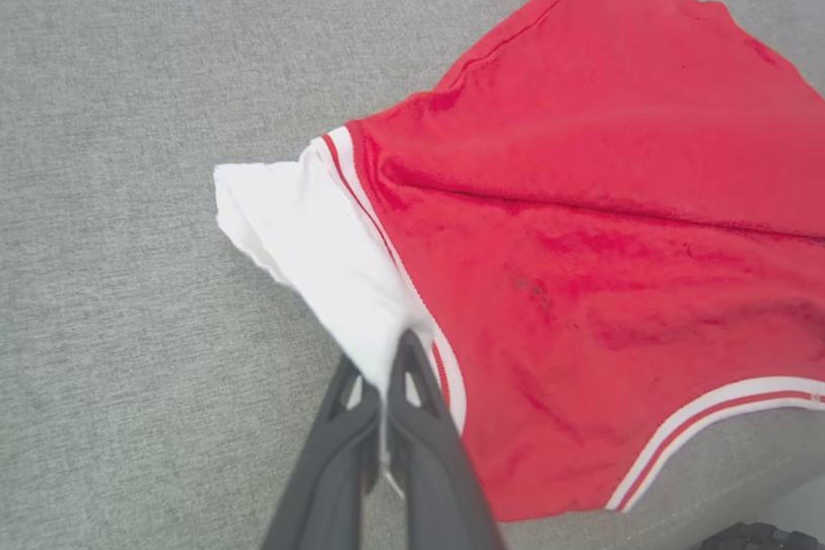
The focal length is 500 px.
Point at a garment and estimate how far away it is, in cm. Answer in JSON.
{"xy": [645, 232], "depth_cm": 24.3}
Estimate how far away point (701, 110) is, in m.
0.273
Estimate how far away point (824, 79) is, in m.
0.343
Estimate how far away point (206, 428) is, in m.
0.180
